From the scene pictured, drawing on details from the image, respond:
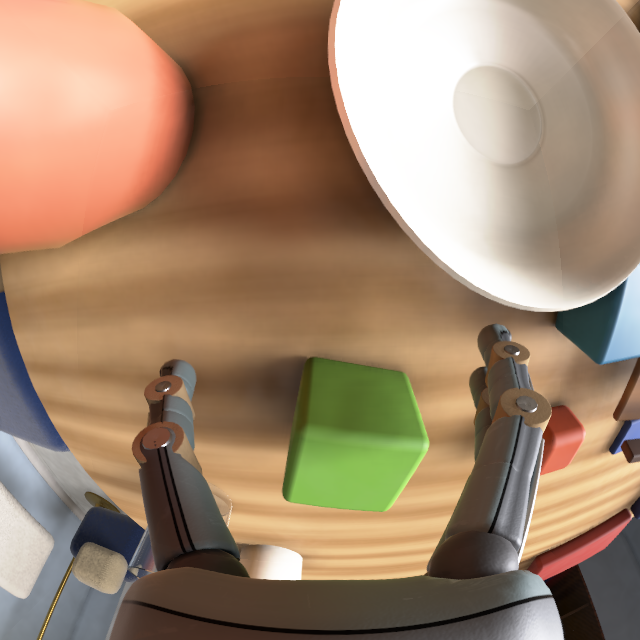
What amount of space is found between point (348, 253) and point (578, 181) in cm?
11.9

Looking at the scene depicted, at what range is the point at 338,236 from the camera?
0.437 ft

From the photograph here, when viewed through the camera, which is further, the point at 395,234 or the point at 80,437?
the point at 80,437

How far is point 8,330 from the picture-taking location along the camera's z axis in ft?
2.15

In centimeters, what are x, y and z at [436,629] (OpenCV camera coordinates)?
(1.3, 3.6, 2.1)

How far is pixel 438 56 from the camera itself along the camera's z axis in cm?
8.6

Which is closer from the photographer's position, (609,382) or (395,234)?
(395,234)

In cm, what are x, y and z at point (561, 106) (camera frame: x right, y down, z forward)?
(11.2, -9.9, 8.7)

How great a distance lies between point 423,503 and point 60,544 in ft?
10.98

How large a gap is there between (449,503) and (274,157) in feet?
0.93

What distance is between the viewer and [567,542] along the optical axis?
30.4 centimetres

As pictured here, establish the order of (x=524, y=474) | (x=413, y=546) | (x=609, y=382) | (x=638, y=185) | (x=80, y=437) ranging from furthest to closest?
(x=413, y=546) > (x=80, y=437) > (x=609, y=382) > (x=638, y=185) > (x=524, y=474)

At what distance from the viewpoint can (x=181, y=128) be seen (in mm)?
101

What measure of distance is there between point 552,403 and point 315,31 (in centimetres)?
26.0

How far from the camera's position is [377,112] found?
9.1cm

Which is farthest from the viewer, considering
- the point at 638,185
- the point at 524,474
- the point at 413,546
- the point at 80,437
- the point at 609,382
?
the point at 413,546

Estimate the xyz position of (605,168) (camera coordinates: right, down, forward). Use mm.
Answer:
(134, -71, 89)

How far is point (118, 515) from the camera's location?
1452 mm

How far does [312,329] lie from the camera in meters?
0.15

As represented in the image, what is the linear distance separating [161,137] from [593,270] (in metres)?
0.17

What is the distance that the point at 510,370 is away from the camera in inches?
3.05

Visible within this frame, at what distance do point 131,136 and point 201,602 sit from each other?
0.11m

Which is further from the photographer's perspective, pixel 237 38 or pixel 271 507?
pixel 271 507
